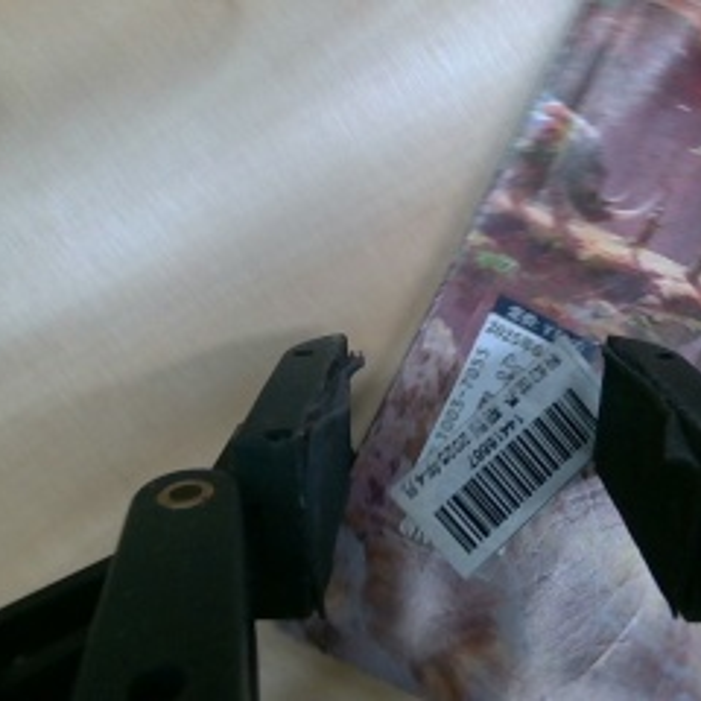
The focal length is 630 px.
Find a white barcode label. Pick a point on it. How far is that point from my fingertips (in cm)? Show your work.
Where the fingertips would meet: pixel (473, 387), depth ≈ 11.2 cm
White barcode label: pixel (480, 486), depth ≈ 9.7 cm
Ahead = object depth - fingertip depth = 9.7 - 11.2 = -1.5 cm
Right of the fingertips ≈ 0.0 cm
Down from the fingertips ≈ 1.4 cm
Straight-line distance = √(ahead² + right² + down²) = √((-1.5)² + 0.0² + 1.4²) = 2.1 cm
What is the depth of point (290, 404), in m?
0.07
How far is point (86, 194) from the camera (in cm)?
10.4
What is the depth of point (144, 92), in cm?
10.6
